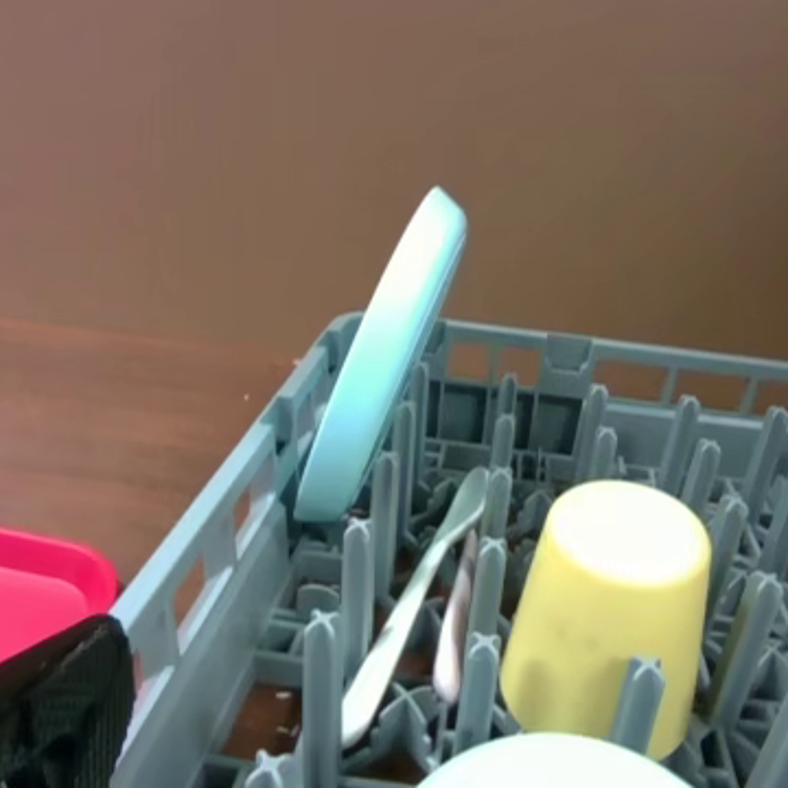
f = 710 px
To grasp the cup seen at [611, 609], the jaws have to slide right.
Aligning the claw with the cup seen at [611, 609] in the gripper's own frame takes 0.045 meters right and 0.088 meters down.
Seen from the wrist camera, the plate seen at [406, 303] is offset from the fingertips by 0.027 meters left.
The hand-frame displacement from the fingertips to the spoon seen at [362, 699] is 0.042 meters left, 0.146 meters down and 0.123 meters forward.
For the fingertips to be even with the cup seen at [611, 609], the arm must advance 0.107 meters.
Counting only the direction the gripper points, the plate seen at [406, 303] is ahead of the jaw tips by 0.200 meters.
